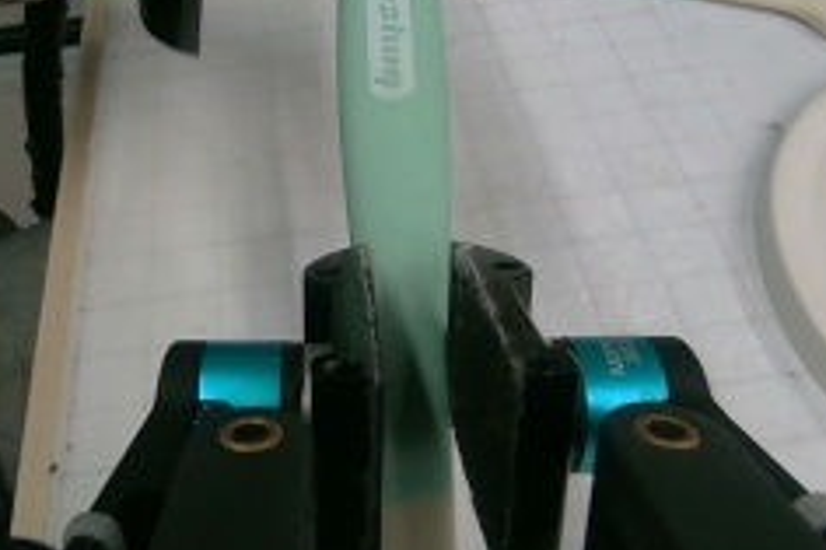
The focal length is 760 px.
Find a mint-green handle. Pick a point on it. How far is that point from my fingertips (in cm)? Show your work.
Where the fingertips would meet: at (393, 327), depth ~ 11.2 cm
Mint-green handle: at (390, 40), depth ~ 10.7 cm
Ahead = object depth - fingertip depth = 10.7 - 11.2 = -0.5 cm
Right of the fingertips ~ -0.1 cm
Down from the fingertips ~ -4.1 cm
Distance = sqrt(ahead**2 + right**2 + down**2) = sqrt((-0.5)**2 + (-0.1)**2 + (-4.1)**2) = 4.1 cm
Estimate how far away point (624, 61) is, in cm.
30.8
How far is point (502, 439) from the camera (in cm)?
7.7
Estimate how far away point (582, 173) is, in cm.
27.2
